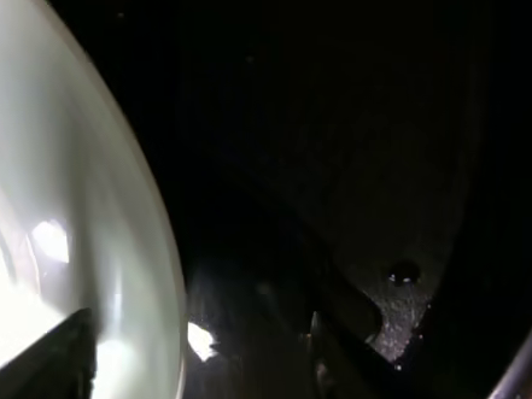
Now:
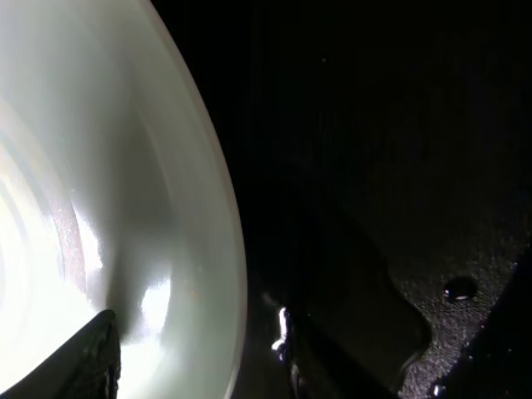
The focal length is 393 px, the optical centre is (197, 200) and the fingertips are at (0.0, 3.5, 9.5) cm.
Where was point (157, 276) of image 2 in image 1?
[116, 276]
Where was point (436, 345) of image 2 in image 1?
[387, 328]
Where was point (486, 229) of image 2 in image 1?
[420, 215]
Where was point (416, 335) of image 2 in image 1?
[370, 319]
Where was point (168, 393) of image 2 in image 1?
[130, 392]
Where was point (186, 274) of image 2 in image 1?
[136, 279]
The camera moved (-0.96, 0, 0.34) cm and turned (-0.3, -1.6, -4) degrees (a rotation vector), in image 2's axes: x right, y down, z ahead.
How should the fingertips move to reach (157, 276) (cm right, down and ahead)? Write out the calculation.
In image 1: (116, 276)
Lens distortion: small
Corrected for the turn = (116, 276) rotated by (0.3, 1.6, 4) degrees = (122, 268)
Parallax in x = 122 - 157 = -35 px
Pixels from centre = 122 - 197 = -75 px
Depth = (focal length * move right - pixels from centre * move ahead) / parallax = (393 * (-0.96) - (-75) * 0.34) / (-35) = (-377.28 - (-25.5)) / (-35) = -351.78 / (-35) = 10.1 cm
Right of the camera = (x - centre x) * depth / focal length = (157 - 197) * 10.1 / 393 = -1.0 cm
Down from the camera = (y - centre y) * depth / focal length = (276 - 200) * 10.1 / 393 = 2.0 cm
Offset = (right, down, depth) - fingertips = (-1.0, 2.0, 10.1) - (0.0, 3.5, 9.5) = (-1.0, -1.5, 0.6) cm
Between the fingers? maybe
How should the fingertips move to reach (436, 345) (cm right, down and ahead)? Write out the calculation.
In image 1: (387, 328)
Lens distortion: small
Corrected for the turn = (387, 328) rotated by (0.3, 1.6, 4) degrees = (391, 341)
Parallax in x = 391 - 436 = -45 px
Pixels from centre = 391 - 197 = 194 px
Depth = (focal length * move right - pixels from centre * move ahead) / parallax = (393 * (-0.96) - 194 * 0.34) / (-45) = (-377.28 - 65.96) / (-45) = -443.24 / (-45) = 9.8 cm
Right of the camera = (x - centre x) * depth / focal length = (436 - 197) * 9.8 / 393 = 6.0 cm
Down from the camera = (y - centre y) * depth / focal length = (345 - 200) * 9.8 / 393 = 3.6 cm
Offset = (right, down, depth) - fingertips = (6.0, 3.6, 9.8) - (0.0, 3.5, 9.5) = (6.0, 0.1, 0.3) cm
Between the fingers? no
